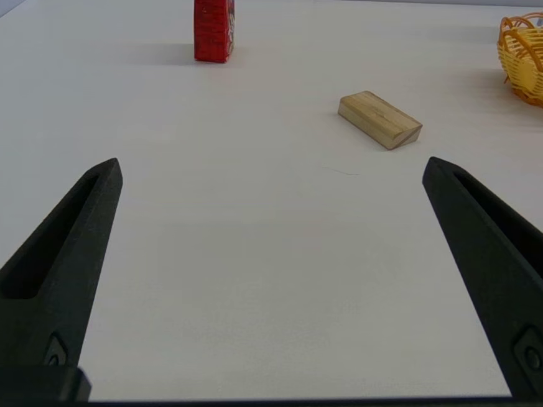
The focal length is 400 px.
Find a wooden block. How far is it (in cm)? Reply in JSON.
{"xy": [373, 115], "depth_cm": 31.0}
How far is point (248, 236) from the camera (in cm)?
23.2
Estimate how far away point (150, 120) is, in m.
0.324
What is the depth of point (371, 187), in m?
0.268
